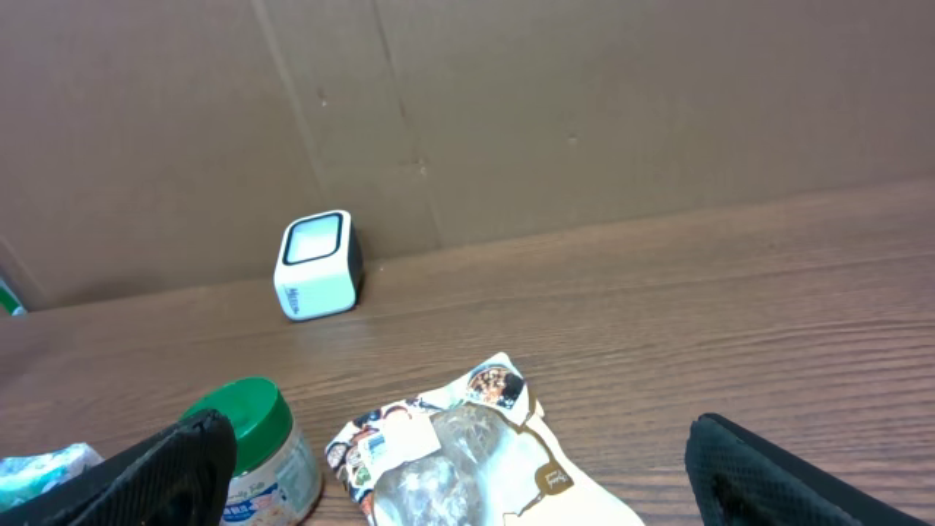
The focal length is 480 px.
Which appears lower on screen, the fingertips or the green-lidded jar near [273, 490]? the green-lidded jar near [273, 490]
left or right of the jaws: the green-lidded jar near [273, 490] left
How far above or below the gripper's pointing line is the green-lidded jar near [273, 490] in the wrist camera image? 17.2 cm down
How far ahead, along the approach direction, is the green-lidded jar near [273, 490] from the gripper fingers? 12.8 cm
